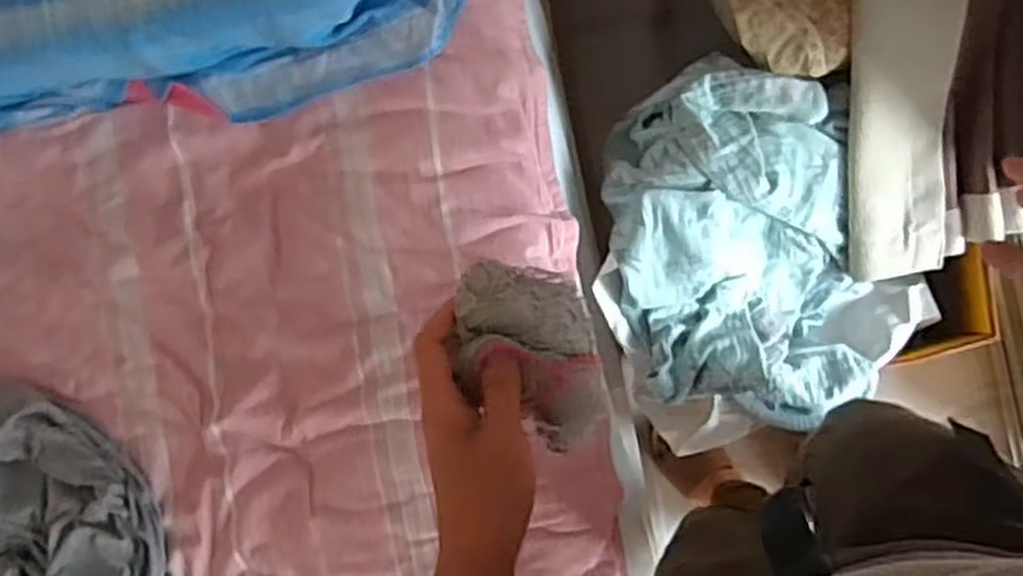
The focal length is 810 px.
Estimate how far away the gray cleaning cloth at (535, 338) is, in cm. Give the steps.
Endpoints: (549, 271), (549, 449)
True size ≈ 10.2 cm
Apparent size = 449 − 271 = 178 px
Distance = focal length × true size ÷ apparent size = 810 × 10.2 ÷ 178 = 46.4 cm
